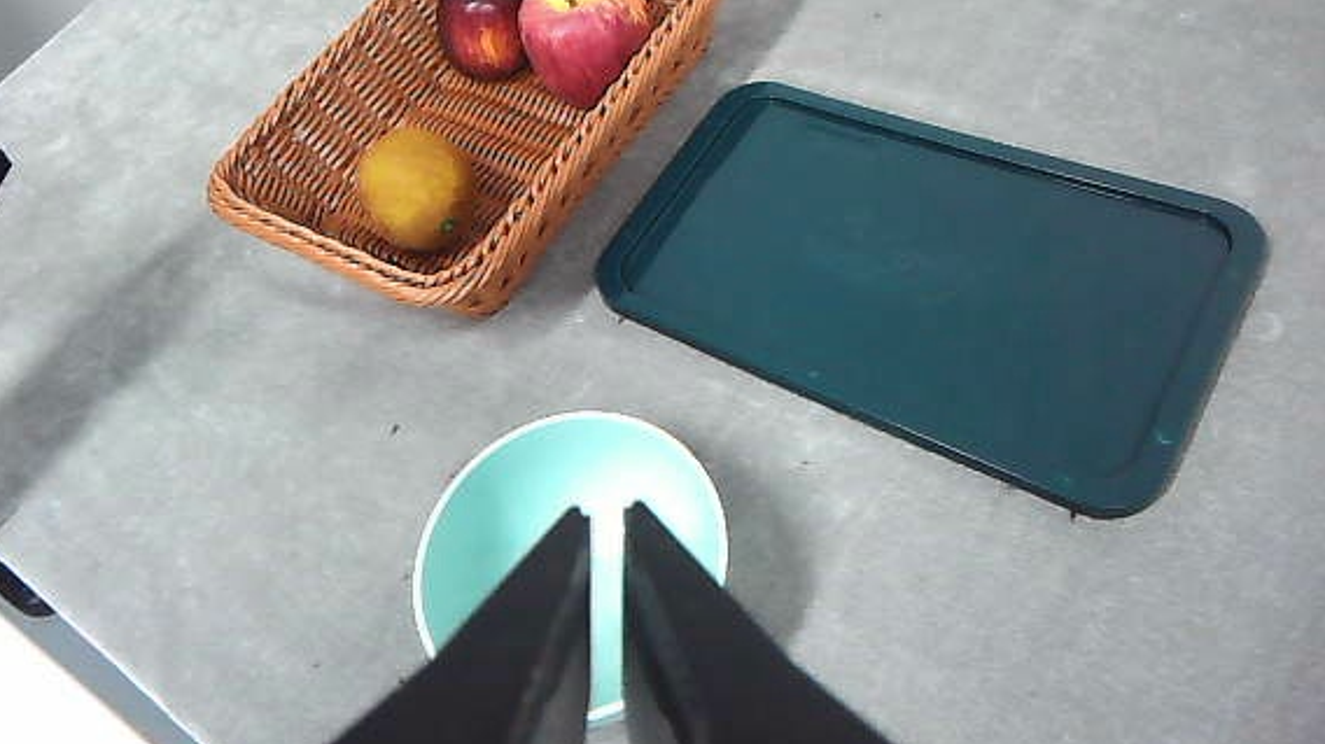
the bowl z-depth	429 mm
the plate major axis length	272 mm
